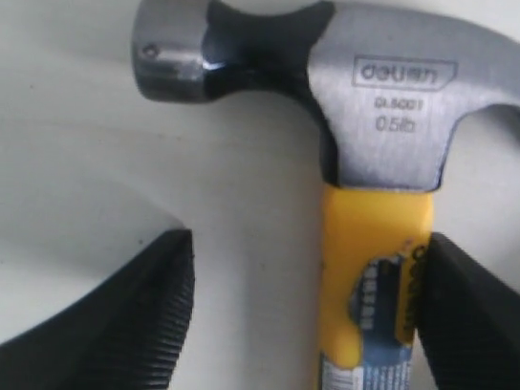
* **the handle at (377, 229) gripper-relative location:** 1.5 cm to the right / 1.7 cm up / 1.1 cm back
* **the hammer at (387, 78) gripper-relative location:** 1.5 cm to the right / 5.1 cm up / 1.2 cm back
